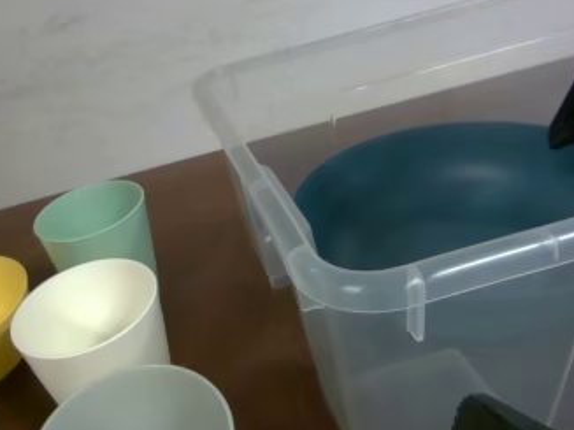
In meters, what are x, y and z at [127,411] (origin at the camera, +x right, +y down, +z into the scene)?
(-0.067, 0.083, 0.231)

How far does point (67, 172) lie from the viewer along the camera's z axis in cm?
58.5

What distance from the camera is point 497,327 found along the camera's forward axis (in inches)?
8.26

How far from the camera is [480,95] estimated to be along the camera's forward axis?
1.519 feet

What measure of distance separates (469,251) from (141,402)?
5.58 inches

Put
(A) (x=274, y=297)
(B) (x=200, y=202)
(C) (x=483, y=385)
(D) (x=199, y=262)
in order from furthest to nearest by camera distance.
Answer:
1. (B) (x=200, y=202)
2. (D) (x=199, y=262)
3. (A) (x=274, y=297)
4. (C) (x=483, y=385)

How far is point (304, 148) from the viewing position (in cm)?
44.1

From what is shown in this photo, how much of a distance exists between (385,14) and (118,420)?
50.4cm

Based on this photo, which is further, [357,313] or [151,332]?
[151,332]

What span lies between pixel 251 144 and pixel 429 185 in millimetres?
128

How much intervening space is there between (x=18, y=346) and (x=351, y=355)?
0.157 meters

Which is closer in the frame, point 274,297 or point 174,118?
point 274,297

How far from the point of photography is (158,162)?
0.609 metres

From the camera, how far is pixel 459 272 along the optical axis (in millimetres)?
181

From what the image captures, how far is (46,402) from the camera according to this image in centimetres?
33.0

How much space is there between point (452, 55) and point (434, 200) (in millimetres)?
109

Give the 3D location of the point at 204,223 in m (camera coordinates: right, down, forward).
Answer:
(-0.073, 0.008, 0.494)

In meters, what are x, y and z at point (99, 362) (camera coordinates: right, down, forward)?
(-0.084, 0.066, 0.244)

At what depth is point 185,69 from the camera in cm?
57.4

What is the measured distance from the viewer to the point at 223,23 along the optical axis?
0.566 m

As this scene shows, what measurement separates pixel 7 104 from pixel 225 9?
237 millimetres

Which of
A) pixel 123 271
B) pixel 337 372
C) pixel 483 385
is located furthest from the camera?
pixel 123 271

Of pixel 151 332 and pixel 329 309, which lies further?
pixel 151 332
